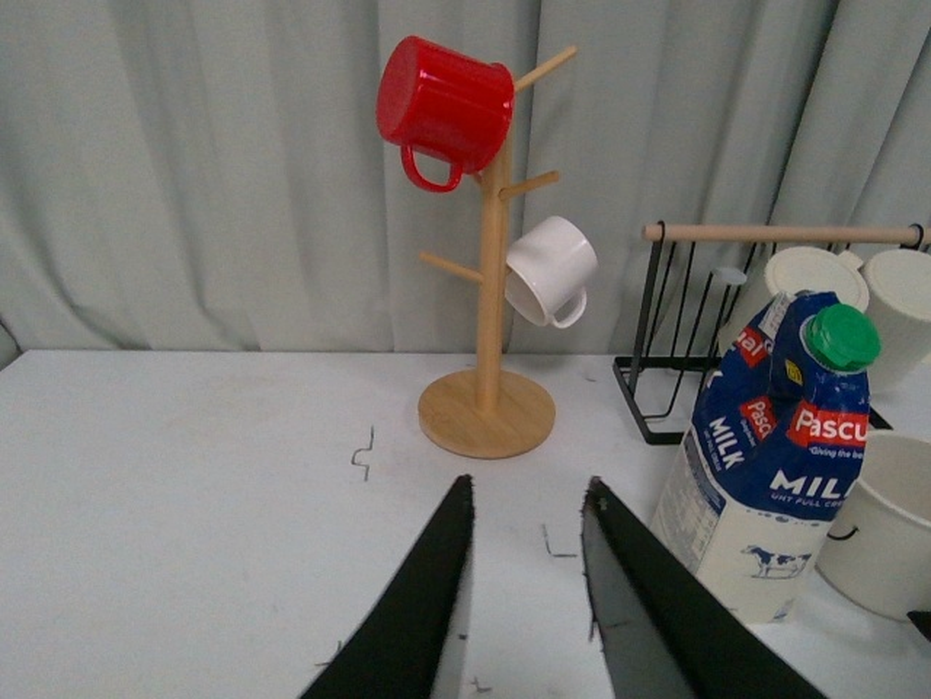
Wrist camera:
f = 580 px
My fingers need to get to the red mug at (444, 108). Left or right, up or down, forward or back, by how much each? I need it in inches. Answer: 0.8 in to the left, 1.0 in up and 12.1 in forward from the fingertips.
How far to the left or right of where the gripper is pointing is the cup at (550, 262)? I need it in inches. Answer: It's 2.3 in to the right.
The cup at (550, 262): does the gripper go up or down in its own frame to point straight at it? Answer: In the gripper's frame, pointing straight at the cup at (550, 262) requires the gripper to move down.
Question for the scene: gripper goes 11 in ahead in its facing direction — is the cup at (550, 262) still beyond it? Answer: Yes
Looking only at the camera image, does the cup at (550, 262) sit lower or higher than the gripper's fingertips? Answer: In the camera image, the cup at (550, 262) appears higher than the gripper's fingertips.
